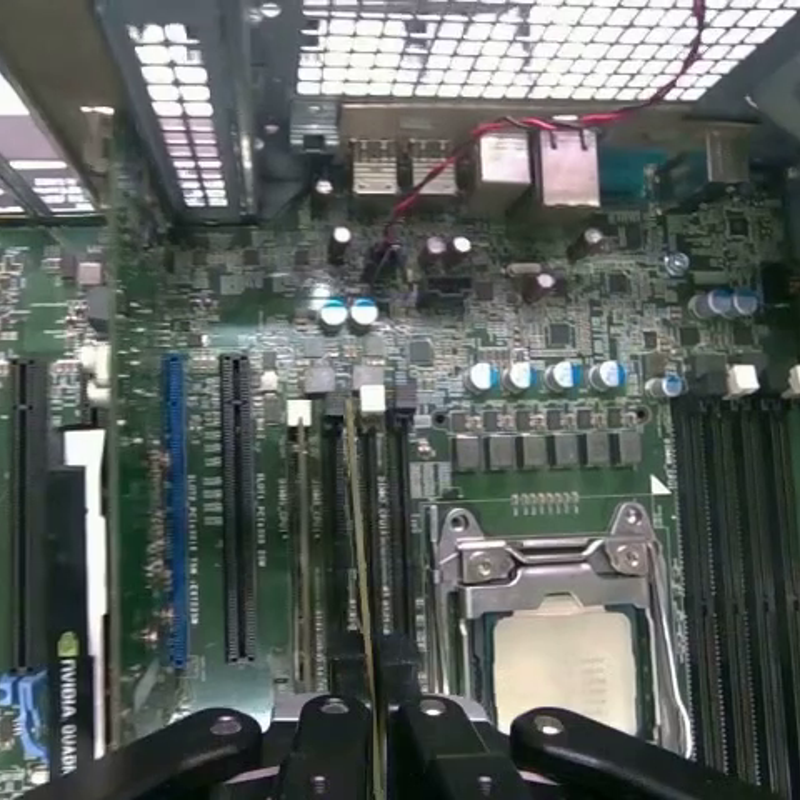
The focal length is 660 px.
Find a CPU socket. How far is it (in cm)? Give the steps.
Location: (555, 642)
Endpoints: (430, 637), (668, 628)
Size in the image = sqrt((668 - 430)**2 + (637 - 628)**2) = 238 px
Real size ~ 7.5 cm
Depth = focal length * real size / size in the image = 660 * 7.5 / 238 = 20.8 cm
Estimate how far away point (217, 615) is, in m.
0.20
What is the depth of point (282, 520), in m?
0.20
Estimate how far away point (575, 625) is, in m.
0.20
